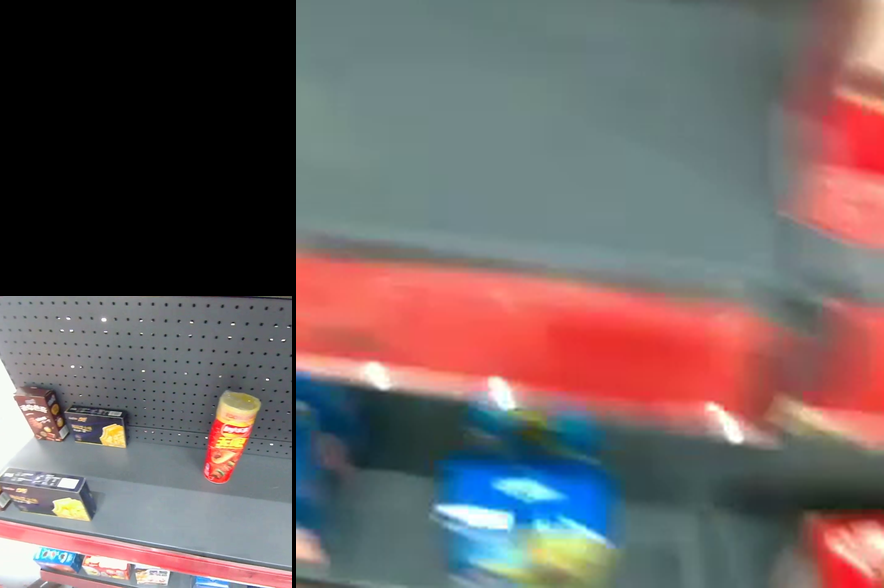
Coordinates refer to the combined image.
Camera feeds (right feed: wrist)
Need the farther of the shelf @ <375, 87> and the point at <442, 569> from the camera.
The more distant is the point at <442, 569>.

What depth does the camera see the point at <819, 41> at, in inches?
Somewhere near 12.2 in.

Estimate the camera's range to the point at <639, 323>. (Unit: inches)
The depth is 9.4 in.

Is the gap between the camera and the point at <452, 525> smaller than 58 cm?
yes

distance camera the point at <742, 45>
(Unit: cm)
Maybe 30.6 cm.

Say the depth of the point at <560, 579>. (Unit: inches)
The depth is 19.9 in.

